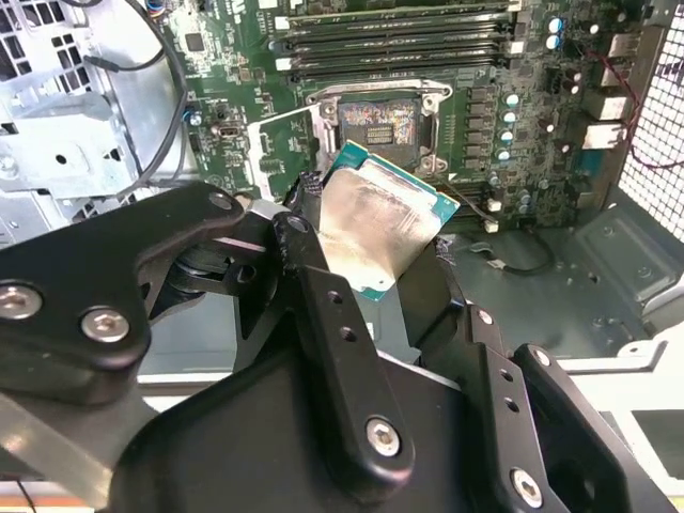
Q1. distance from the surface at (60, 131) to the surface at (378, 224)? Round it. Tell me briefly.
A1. Approximately 0.20 m.

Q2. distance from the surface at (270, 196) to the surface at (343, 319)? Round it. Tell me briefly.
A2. Approximately 0.28 m.

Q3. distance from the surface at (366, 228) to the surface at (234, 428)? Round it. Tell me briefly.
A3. Approximately 0.09 m.

